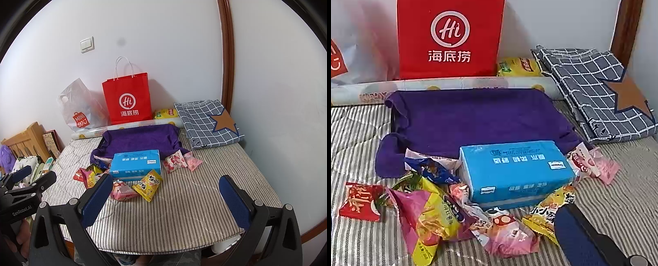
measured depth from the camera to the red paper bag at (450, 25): 535 millimetres
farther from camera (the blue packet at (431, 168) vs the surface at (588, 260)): The blue packet at (431, 168)
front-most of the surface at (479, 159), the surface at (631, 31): The surface at (479, 159)
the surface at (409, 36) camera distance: 525 millimetres
